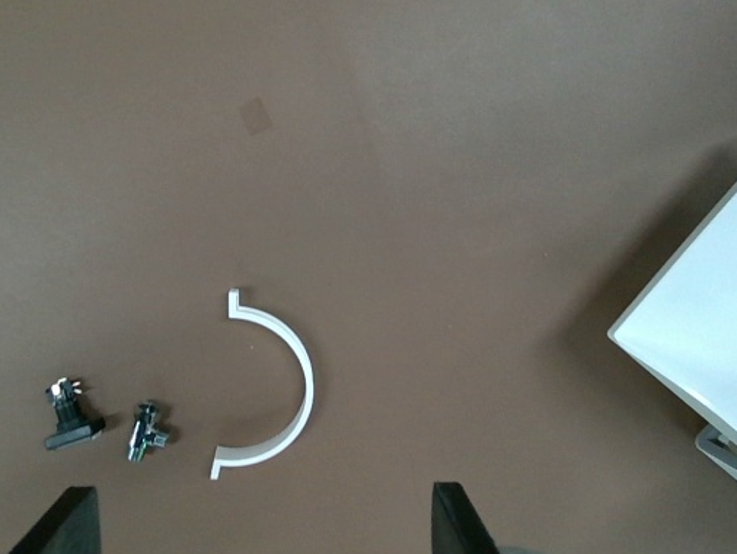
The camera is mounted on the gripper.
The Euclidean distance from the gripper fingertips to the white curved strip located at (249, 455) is 43.0 centimeters.
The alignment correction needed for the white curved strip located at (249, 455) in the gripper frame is 4.6 centimeters left and 14.9 centimeters down.
